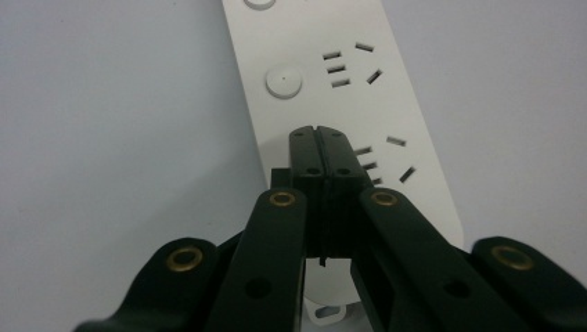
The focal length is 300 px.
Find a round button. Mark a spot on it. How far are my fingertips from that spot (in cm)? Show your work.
Where the fingertips would meet: pixel (320, 171), depth ≈ 11.2 cm
Round button: pixel (283, 82), depth ≈ 12.5 cm
Ahead = object depth - fingertip depth = 12.5 - 11.2 = 1.3 cm
Right of the fingertips ≈ -1.4 cm
Down from the fingertips ≈ -3.7 cm
Distance = √(ahead² + right² + down²) = √(1.3² + (-1.4)² + (-3.7)²) = 4.2 cm
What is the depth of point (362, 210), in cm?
7.6
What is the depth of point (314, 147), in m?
0.096
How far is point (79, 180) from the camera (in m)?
0.146
